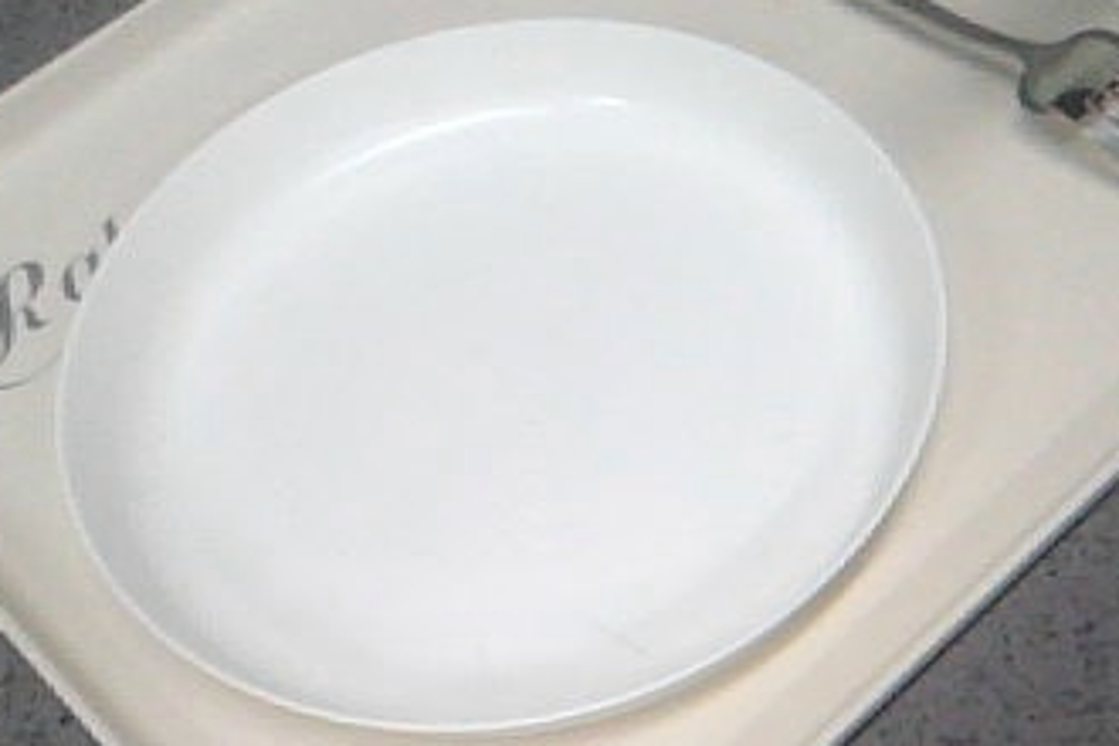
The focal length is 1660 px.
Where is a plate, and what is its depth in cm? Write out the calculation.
Position in the image: (500, 378)
Edge pixels: (62, 376), (940, 376)
Apparent size = 940 − 62 = 878 px
True size ≈ 18.6 cm
Depth = focal length × true size / apparent size = 1660 × 18.6 / 878 = 35.2 cm
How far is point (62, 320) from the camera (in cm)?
38.6
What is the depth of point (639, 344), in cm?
36.5
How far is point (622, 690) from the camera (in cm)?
31.9
